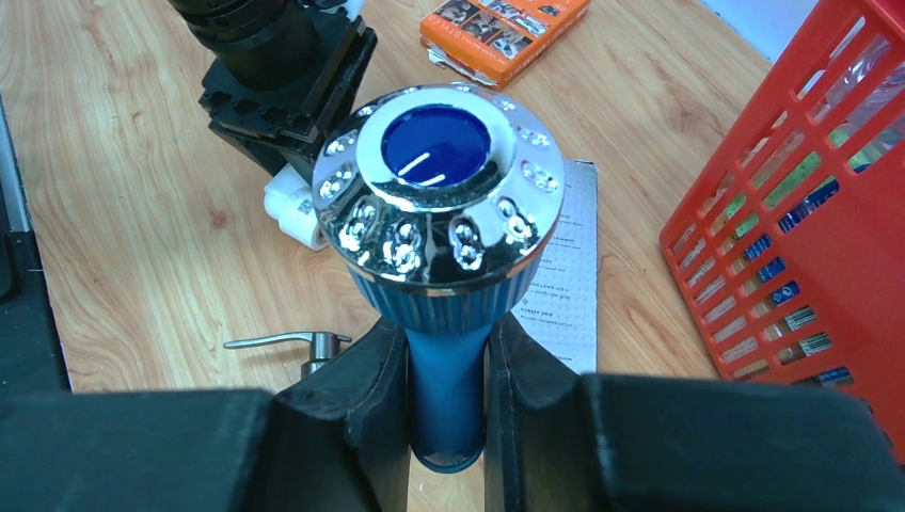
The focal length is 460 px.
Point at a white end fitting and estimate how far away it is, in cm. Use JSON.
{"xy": [287, 191], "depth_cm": 32.1}
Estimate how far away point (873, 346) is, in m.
0.207
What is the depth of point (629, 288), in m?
0.355
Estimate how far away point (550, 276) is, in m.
0.316
